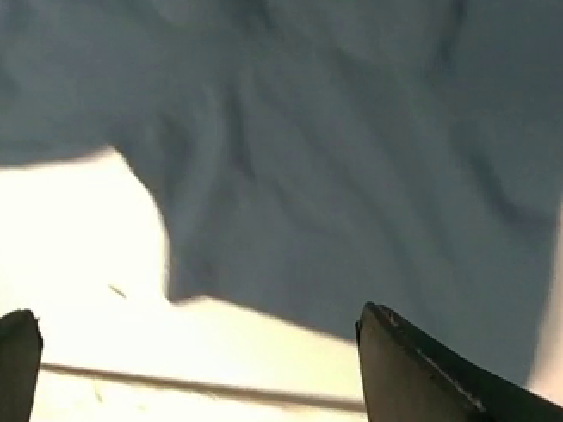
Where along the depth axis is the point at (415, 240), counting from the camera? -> ~11.9 inches.
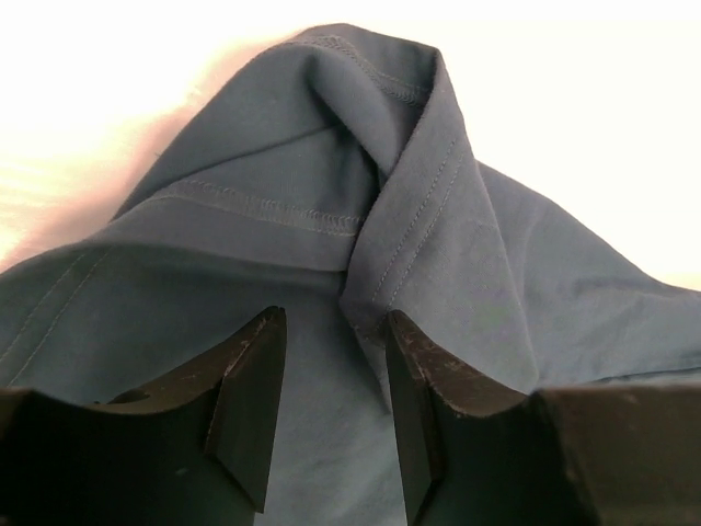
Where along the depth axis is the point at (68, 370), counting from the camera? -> ~4.9 inches.
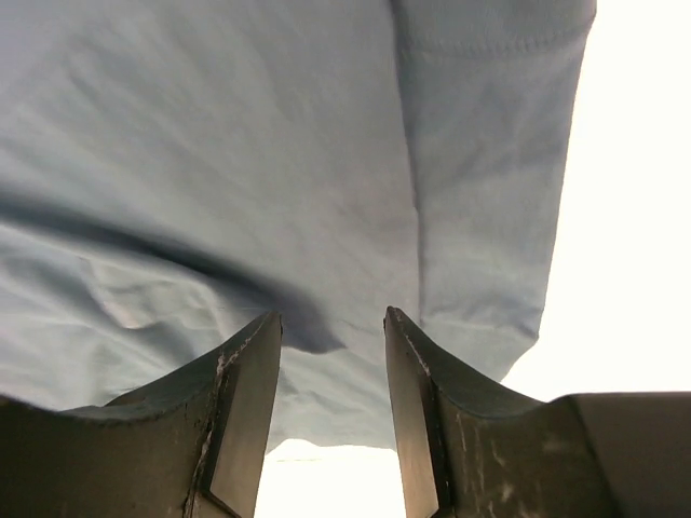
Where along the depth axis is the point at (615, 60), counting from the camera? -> ~5.2 inches.
